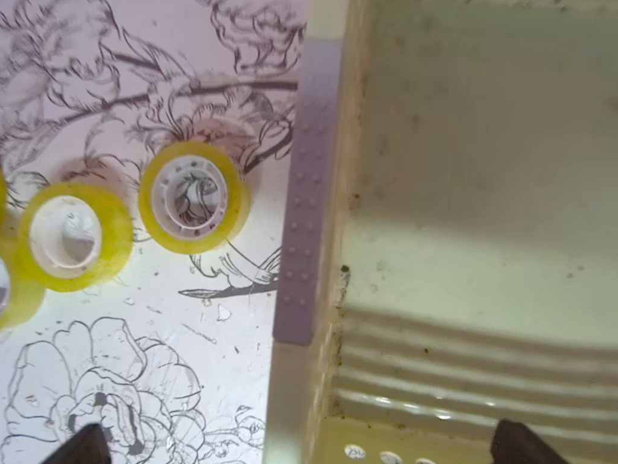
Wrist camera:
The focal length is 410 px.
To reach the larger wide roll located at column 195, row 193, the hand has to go left.
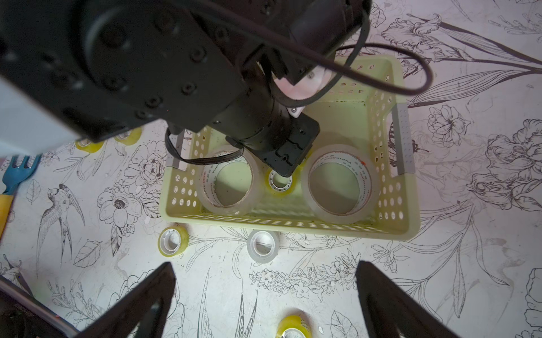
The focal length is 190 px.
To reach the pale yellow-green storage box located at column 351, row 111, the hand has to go right.
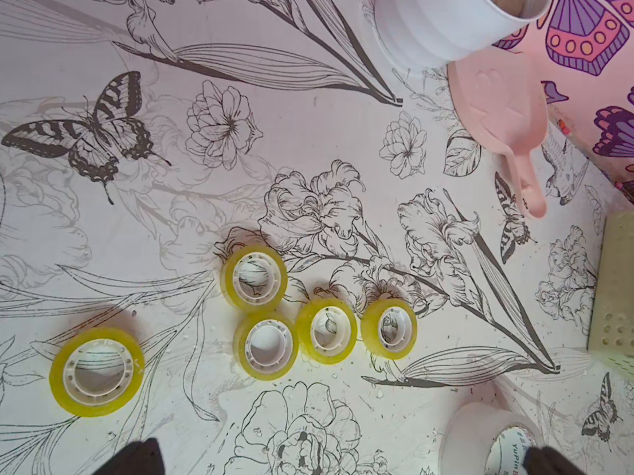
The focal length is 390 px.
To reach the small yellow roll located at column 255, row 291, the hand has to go left.
